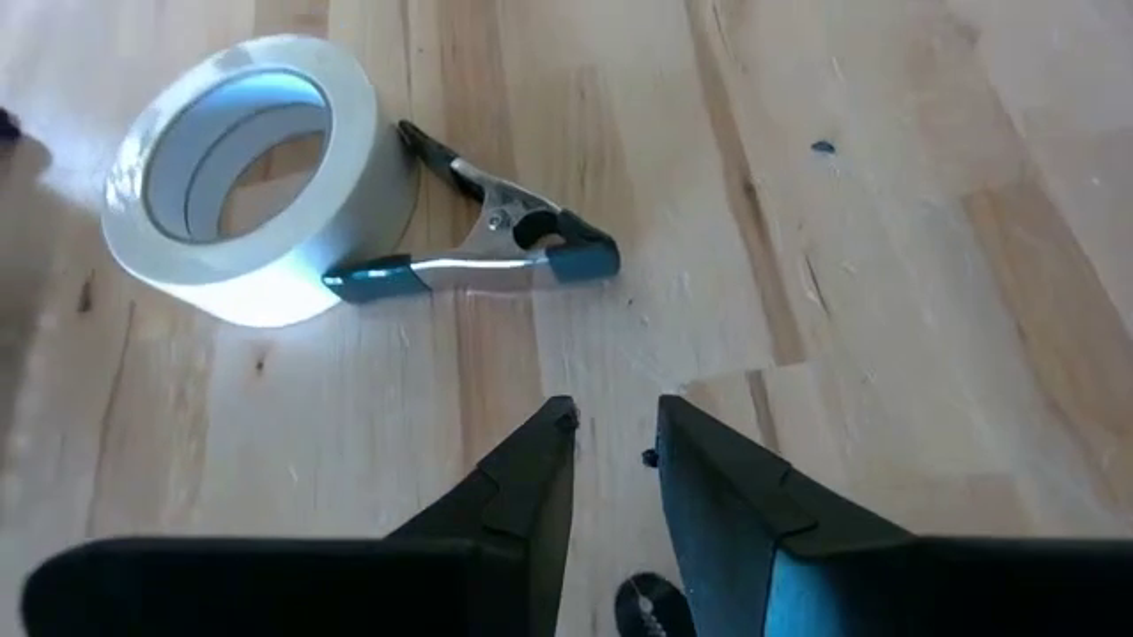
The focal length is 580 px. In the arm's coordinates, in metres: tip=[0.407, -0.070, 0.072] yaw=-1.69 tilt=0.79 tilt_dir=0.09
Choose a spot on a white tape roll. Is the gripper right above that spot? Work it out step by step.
White tape roll: at (239, 177)
Spot straight below the gripper: (657, 483)
Error right in the picture ≈ -0.179 m
Error up in the picture ≈ 0.141 m
Picture right, in the arm's axes = (cos(yaw), sin(yaw)) = (cos(-1.69), sin(-1.69)) = (-0.119, -0.993)
Picture up, in the arm's axes = (-sin(yaw), cos(yaw)) = (0.993, -0.119)
Move = error right · picture right + error up · picture up = -0.179 · (-0.119, -0.993) + 0.141 · (0.993, -0.119) = (0.161, 0.161) m
Goal = tip + move = (0.407, -0.070) + (0.161, 0.161) = (0.568, 0.091) m
Length of the move = √(0.161² + 0.161²) = 0.228 m
Lined up (within 0.02 m)? 0.228 ≥ 0.02, so no
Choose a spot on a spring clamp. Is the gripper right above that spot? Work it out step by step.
Spring clamp: at (480, 250)
Spot straight below the gripper: (657, 483)
Error right in the picture ≈ -0.054 m
Error up in the picture ≈ 0.077 m
Picture right, in the arm's axes = (cos(yaw), sin(yaw)) = (cos(-1.69), sin(-1.69)) = (-0.119, -0.993)
Picture up, in the arm's axes = (-sin(yaw), cos(yaw)) = (0.993, -0.119)
Move = error right · picture right + error up · picture up = -0.054 · (-0.119, -0.993) + 0.077 · (0.993, -0.119) = (0.083, 0.044) m
Goal = tip + move = (0.407, -0.070) + (0.083, 0.044) = (0.490, -0.026) m
Length of the move = √(0.083² + 0.044²) = 0.094 m
Lined up (within 0.02 m)? 0.094 ≥ 0.02, so no
